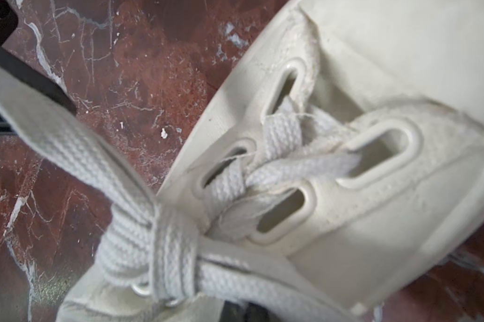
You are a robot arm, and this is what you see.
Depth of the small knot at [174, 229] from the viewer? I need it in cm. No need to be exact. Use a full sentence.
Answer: In camera coordinates, the small knot at [174, 229] has a depth of 9 centimeters.
